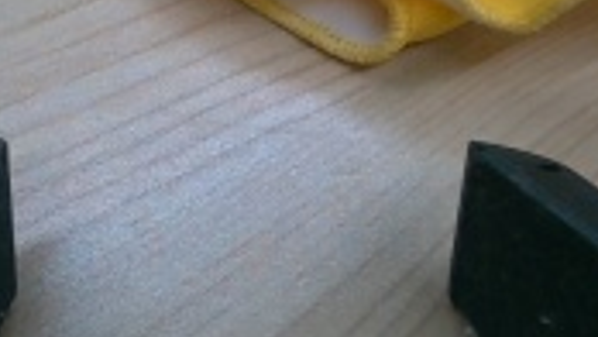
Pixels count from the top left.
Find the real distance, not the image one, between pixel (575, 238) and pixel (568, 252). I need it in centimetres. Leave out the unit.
0.2
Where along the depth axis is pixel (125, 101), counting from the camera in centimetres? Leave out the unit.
11.8
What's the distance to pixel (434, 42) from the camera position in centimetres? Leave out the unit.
13.3
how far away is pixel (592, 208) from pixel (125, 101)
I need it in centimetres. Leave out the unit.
6.9
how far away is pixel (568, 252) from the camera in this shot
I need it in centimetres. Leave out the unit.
7.8
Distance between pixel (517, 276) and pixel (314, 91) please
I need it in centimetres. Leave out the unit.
5.0
